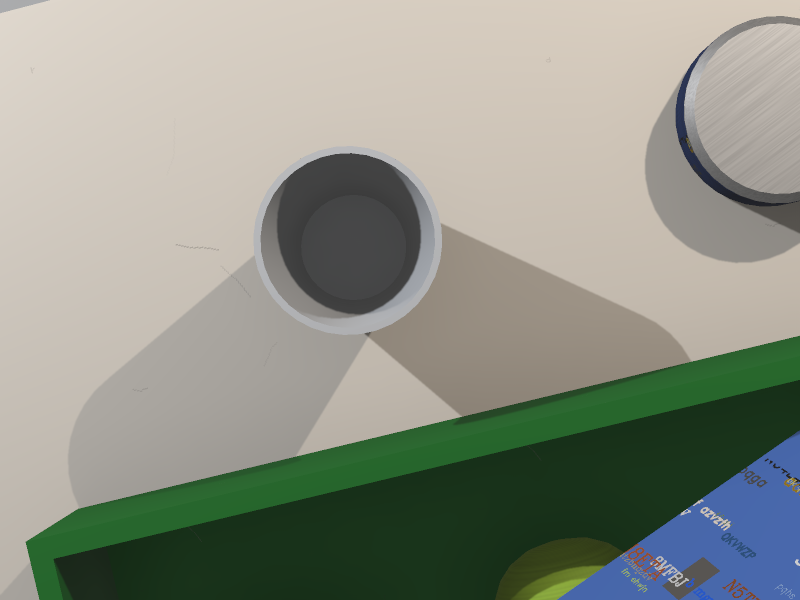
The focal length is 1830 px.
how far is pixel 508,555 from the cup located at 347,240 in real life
166 millimeters
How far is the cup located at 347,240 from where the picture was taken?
856 millimeters
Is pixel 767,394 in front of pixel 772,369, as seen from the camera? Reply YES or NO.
NO
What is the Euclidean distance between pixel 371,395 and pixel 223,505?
139 millimeters
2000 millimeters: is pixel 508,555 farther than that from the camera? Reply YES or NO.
NO
